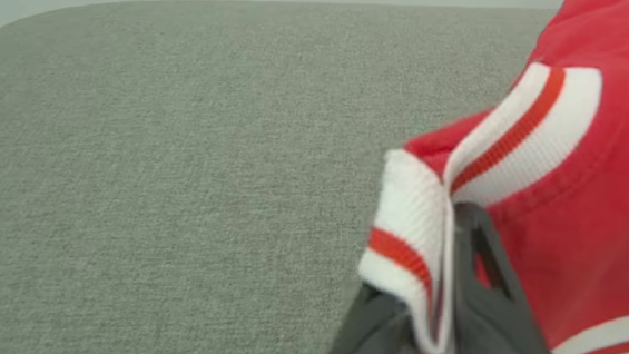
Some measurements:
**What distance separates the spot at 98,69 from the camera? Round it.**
33 cm

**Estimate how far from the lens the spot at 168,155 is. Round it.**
26 cm

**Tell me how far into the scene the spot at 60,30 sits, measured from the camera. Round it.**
39 cm

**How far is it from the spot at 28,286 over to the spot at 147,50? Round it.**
17 cm

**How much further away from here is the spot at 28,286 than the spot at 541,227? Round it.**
11 cm

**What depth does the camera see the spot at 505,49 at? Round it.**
31 cm

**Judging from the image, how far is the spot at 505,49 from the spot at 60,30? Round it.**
29 cm

